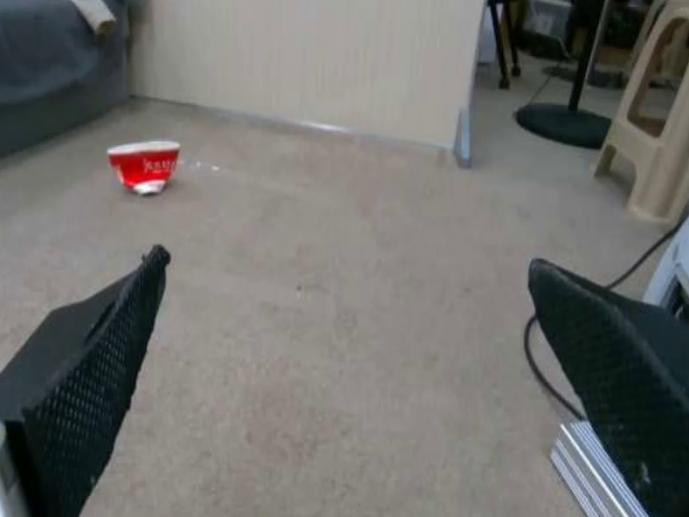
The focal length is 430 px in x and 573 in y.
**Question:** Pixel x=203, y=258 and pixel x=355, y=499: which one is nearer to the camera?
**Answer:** Pixel x=355, y=499.

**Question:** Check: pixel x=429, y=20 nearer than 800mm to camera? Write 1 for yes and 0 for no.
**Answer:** 0

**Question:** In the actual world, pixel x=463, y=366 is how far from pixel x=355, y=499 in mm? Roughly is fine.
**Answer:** 263mm.

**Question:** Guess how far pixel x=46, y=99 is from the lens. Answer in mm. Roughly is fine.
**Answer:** 1104mm.

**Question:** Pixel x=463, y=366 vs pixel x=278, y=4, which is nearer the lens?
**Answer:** Pixel x=463, y=366.

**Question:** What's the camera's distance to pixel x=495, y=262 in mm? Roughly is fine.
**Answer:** 903mm.

